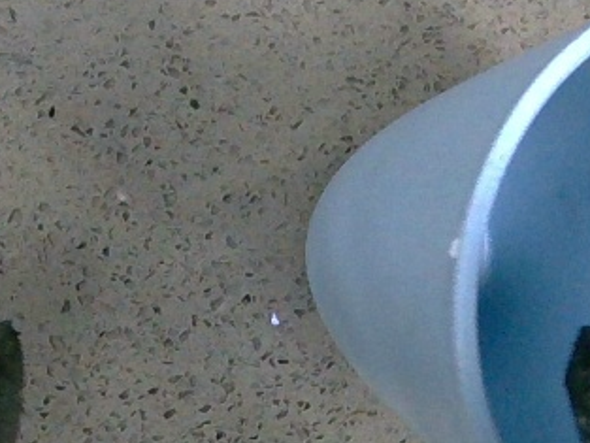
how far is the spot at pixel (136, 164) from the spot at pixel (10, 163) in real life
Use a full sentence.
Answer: The 3D distance between the spot at pixel (10, 163) and the spot at pixel (136, 164) comes to 29 millimetres.
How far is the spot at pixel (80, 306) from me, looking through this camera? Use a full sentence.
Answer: The distance between the camera and the spot at pixel (80, 306) comes out to 171 millimetres.
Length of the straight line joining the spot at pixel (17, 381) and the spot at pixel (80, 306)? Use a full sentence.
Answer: Going straight from the spot at pixel (17, 381) to the spot at pixel (80, 306) covers 74 millimetres.
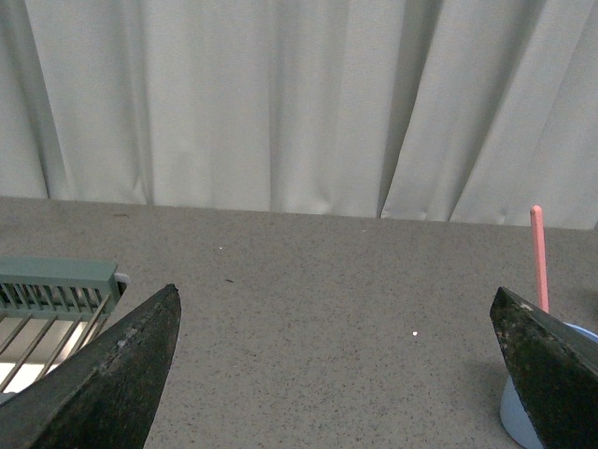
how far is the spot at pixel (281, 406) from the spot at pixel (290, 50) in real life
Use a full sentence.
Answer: The 3D distance between the spot at pixel (290, 50) and the spot at pixel (281, 406) comes to 466 millimetres.
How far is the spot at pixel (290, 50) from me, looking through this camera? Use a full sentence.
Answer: The distance between the camera and the spot at pixel (290, 50) comes out to 538 millimetres.
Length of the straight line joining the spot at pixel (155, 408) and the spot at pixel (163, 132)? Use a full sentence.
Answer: Going straight from the spot at pixel (155, 408) to the spot at pixel (163, 132) covers 583 millimetres.
